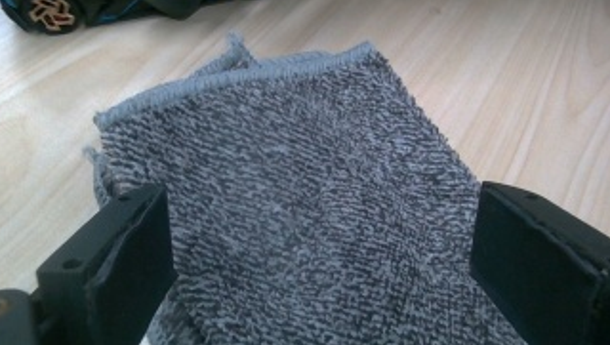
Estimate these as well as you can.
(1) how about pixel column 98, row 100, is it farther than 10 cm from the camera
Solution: Yep
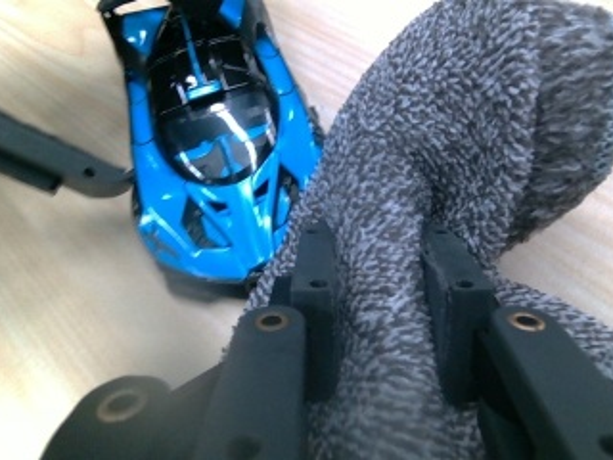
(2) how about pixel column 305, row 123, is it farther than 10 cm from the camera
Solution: Yep
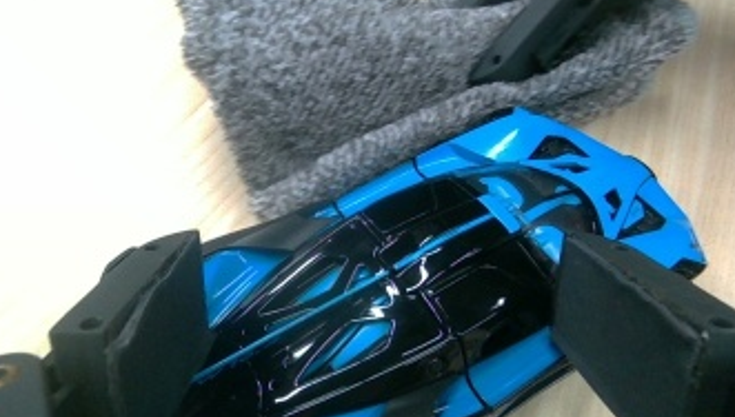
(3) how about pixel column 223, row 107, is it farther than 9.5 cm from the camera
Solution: Yep
